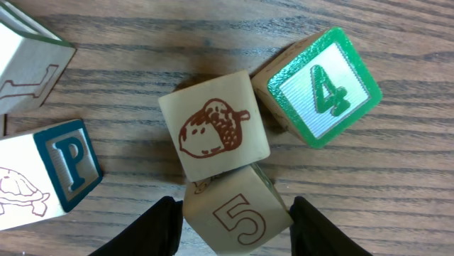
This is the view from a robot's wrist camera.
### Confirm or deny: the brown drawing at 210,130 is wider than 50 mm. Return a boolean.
False

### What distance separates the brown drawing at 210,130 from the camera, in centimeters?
7.4

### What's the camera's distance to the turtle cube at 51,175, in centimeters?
7.6

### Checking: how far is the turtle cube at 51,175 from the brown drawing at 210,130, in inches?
2.2

